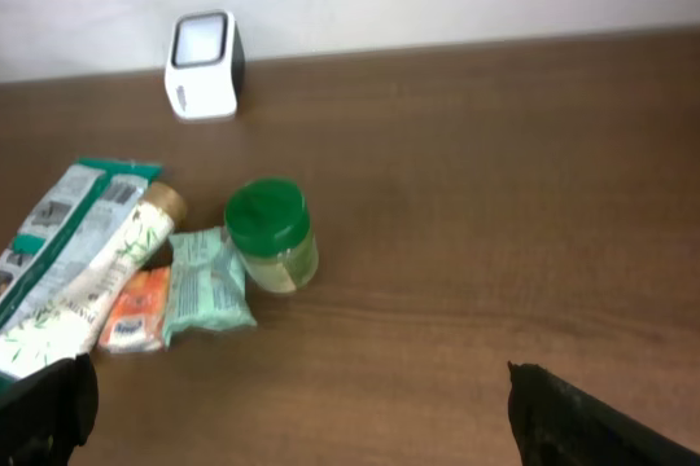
[request] Is the jar at pixel (270,233) beyond where the jaws end up after a 0.28 metres advance along their pointing direction?
[reply] no
[request] Where does the jar at pixel (270,233) sit, left or right, with respect to the gripper? Tell me briefly.
[reply] Left for the jar at pixel (270,233).
